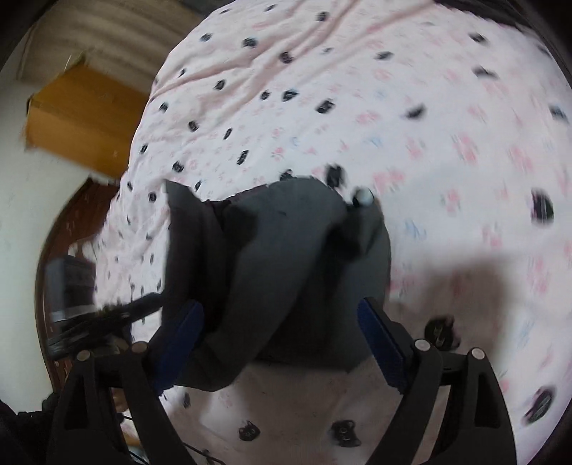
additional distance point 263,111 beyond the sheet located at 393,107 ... 8 in
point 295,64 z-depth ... 13 in
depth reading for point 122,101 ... 38 in
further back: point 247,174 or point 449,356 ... Point 247,174
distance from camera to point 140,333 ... 21 in
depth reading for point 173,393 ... 13 in
